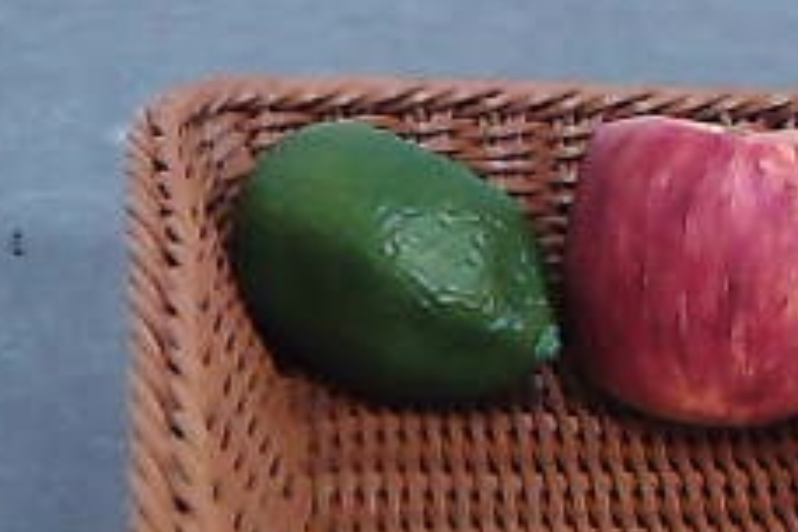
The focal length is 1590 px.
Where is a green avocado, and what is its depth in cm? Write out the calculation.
Pixel: (390, 271)
Endpoints: (239, 205), (557, 341)
Size in the image = sqrt((557 - 239)^2 + (341 - 205)^2) = 346 px
True size: about 8.0 cm
Distance = focal length * true size / size in the image = 1590 * 8.0 / 346 = 36.8 cm
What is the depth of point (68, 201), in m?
0.48
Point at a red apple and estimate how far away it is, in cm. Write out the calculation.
Pixel: (719, 239)
Endpoints: (708, 425), (728, 132)
Size in the image = sqrt((728 - 708)^2 + (425 - 132)^2) = 294 px
True size: about 6.4 cm
Distance = focal length * true size / size in the image = 1590 * 6.4 / 294 = 34.6 cm
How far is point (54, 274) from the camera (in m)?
0.44
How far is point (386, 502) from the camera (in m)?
0.35
